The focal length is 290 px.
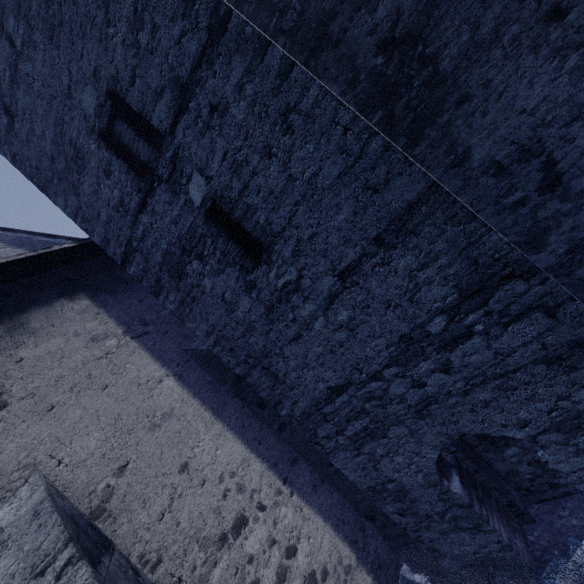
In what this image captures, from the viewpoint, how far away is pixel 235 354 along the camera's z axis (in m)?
4.06

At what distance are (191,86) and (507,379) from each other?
4197 millimetres

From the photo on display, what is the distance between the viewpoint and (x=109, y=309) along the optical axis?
181 inches

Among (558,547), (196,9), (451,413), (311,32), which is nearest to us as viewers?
(196,9)

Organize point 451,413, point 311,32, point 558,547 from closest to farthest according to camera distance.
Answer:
point 451,413 < point 558,547 < point 311,32

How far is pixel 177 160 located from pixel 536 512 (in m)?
6.43

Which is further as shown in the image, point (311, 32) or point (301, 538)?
point (311, 32)

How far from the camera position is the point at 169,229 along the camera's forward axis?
3678mm

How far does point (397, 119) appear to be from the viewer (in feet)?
14.4

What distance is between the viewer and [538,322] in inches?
99.0

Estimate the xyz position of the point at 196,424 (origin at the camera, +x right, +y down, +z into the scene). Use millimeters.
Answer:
(-1376, 1916, 4215)

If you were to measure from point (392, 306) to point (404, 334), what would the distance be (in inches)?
13.2

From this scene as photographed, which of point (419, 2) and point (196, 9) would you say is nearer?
point (196, 9)

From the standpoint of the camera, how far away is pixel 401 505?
3.94m

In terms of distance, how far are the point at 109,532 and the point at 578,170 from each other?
701cm

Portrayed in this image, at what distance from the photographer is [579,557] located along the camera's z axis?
315 centimetres

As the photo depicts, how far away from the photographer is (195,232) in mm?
3537

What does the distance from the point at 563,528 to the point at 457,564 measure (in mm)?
1392

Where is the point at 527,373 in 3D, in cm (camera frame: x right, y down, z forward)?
(218, 76, 270)

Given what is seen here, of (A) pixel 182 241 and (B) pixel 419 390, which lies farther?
(A) pixel 182 241

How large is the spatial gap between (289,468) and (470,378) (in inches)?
124

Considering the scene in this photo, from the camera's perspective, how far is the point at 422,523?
3920 millimetres

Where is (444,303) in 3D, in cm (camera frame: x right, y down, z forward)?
(144, 11, 275)
